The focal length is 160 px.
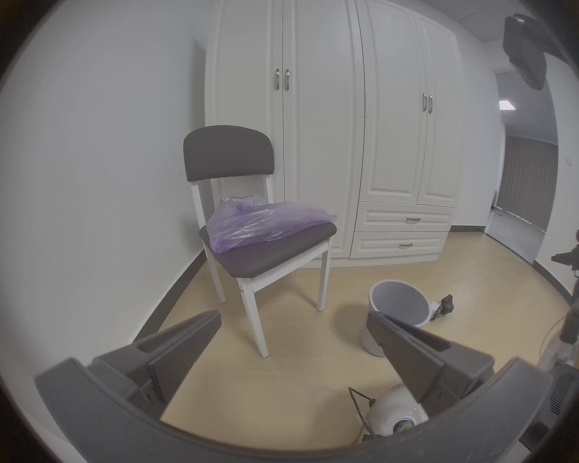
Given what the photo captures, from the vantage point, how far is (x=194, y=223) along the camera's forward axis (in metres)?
0.995

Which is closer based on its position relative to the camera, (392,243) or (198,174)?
(198,174)

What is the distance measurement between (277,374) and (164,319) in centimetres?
60.6

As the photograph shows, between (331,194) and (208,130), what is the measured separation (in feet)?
2.071

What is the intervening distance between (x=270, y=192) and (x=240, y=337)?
66.8 centimetres

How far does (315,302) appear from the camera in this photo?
0.766m

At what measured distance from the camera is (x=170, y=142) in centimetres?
70.1

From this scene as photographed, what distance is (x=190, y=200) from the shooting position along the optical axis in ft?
3.099

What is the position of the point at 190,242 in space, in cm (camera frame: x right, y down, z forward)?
(-63.4, 6.8, 93.6)

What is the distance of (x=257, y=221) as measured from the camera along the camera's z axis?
0.388 meters

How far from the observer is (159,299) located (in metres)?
0.623

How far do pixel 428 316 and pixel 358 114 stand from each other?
2.920 ft

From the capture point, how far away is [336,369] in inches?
17.84

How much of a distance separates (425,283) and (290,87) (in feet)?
4.371

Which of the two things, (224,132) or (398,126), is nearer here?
(224,132)

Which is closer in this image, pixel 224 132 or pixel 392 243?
pixel 224 132

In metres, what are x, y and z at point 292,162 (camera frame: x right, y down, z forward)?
(0.016, -0.339, 0.757)

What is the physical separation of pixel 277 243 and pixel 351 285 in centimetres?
65.6

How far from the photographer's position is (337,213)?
34.18 inches

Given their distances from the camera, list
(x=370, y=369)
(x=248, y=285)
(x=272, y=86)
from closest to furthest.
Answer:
(x=248, y=285) → (x=370, y=369) → (x=272, y=86)

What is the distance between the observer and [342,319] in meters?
0.659

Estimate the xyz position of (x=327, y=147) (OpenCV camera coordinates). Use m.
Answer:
(0.185, -0.408, 0.722)

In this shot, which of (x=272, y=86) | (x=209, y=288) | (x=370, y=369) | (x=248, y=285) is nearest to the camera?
(x=248, y=285)
